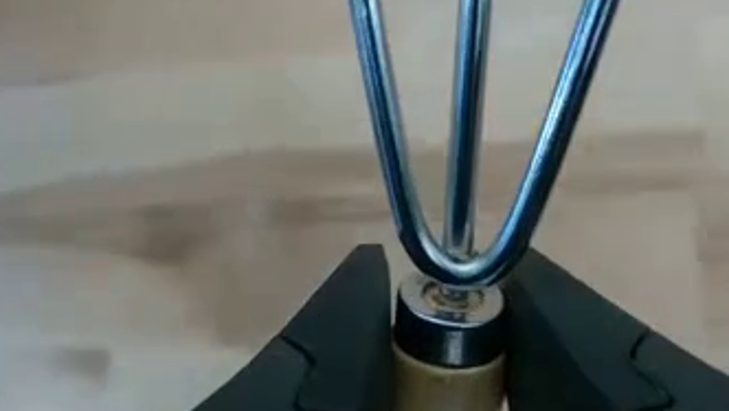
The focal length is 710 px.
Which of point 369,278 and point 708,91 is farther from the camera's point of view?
point 708,91

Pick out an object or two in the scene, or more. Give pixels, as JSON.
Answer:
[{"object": "three-pronged rake", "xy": [477, 100]}]

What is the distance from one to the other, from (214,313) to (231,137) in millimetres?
54

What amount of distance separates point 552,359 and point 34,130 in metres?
0.219

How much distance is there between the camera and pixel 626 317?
3.12 inches

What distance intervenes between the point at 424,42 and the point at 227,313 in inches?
3.90

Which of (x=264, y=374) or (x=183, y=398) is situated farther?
(x=183, y=398)

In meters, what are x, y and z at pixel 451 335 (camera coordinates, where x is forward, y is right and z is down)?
(0.088, 0.011, 0.016)

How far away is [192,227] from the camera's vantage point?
22.3cm

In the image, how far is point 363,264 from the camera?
0.097 metres

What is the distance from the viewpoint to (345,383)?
6.7 centimetres

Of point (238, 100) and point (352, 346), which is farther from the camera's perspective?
point (238, 100)

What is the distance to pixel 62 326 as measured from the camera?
0.768 ft

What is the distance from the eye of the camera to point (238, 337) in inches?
8.46

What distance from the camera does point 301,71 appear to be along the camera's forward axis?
0.217 m

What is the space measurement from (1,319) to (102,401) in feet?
0.156

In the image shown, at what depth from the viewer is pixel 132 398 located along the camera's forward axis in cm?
22.4

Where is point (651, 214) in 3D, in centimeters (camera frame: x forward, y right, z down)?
(18.3, 7.4, 0.2)
